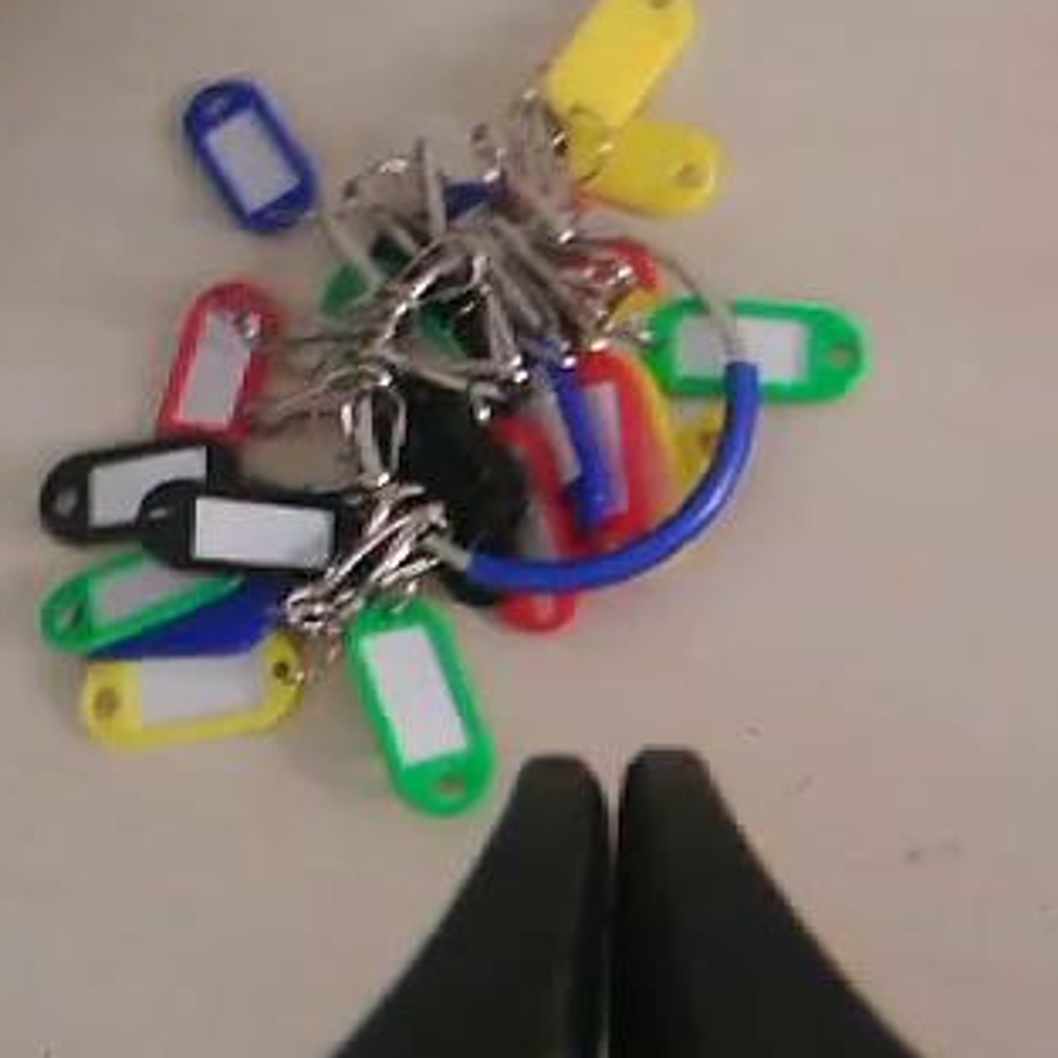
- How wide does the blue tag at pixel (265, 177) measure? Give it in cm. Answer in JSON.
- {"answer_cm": 2.3}
